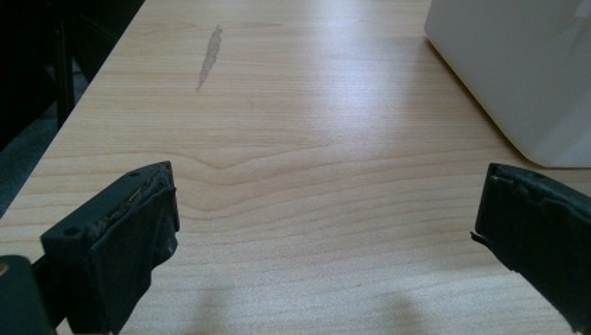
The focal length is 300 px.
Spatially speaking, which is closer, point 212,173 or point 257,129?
point 212,173

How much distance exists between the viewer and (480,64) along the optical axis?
0.18 metres

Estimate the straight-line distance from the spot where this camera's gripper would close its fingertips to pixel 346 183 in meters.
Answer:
0.04

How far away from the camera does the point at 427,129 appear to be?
0.585 ft

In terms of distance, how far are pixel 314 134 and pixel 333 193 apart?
0.04 meters

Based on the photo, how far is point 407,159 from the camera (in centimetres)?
16.1

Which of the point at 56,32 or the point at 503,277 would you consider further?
the point at 56,32

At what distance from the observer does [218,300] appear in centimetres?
11.0

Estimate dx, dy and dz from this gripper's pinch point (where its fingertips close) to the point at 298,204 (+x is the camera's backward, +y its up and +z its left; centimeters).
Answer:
(-2.6, -0.9, 0.8)

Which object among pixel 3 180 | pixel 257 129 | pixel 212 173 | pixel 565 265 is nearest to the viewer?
pixel 565 265

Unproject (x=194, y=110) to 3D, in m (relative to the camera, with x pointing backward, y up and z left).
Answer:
(-0.180, 0.034, 0.060)

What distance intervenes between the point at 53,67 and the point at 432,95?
1.33 meters

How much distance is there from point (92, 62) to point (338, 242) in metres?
1.39

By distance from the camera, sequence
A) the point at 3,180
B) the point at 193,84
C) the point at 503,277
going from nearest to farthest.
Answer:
the point at 503,277
the point at 193,84
the point at 3,180

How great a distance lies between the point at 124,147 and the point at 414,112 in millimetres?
169

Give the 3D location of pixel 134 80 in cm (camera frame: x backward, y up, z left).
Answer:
(-19.8, 5.8, 10.6)

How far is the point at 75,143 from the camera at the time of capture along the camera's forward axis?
15.9 cm

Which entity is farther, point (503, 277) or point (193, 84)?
point (193, 84)

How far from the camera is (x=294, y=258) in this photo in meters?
0.12

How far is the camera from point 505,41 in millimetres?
160

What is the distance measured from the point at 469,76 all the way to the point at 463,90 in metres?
0.01

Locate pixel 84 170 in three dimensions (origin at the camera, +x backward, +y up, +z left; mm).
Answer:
(-147, -2, 103)

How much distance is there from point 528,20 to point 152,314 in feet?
0.68

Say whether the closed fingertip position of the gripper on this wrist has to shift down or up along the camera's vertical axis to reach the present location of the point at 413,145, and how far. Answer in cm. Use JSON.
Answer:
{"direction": "up", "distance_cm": 2.0}

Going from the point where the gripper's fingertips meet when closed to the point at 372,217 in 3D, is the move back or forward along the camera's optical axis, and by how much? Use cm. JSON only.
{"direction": "forward", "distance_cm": 2.3}

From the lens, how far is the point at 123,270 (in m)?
0.07

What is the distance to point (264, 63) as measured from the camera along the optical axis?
0.717 feet
